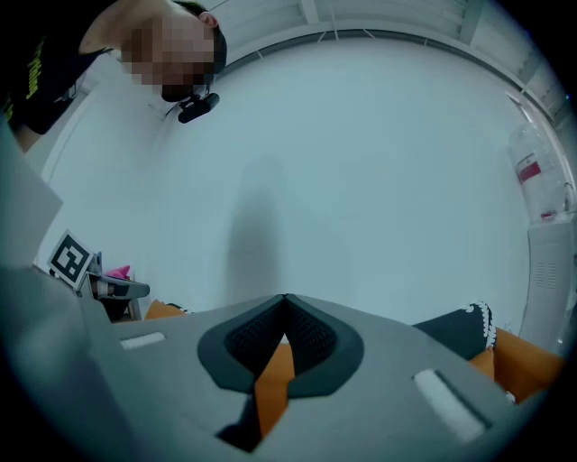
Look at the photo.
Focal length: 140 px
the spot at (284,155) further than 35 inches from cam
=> Nope.
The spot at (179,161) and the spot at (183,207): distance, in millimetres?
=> It comes to 433 millimetres.
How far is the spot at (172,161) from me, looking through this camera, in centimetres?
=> Around 83.0 centimetres.
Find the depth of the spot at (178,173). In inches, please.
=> Depth: 29.7 inches.
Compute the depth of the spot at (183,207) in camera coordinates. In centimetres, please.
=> It's roughly 67.7 centimetres from the lens.
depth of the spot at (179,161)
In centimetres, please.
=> The camera is 78.3 centimetres from the spot at (179,161).
